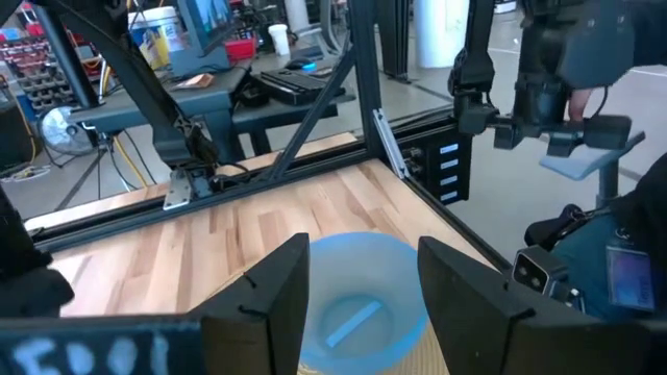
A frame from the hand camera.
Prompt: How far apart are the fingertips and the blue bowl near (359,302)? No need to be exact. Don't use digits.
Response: Three hundred twenty-one millimetres

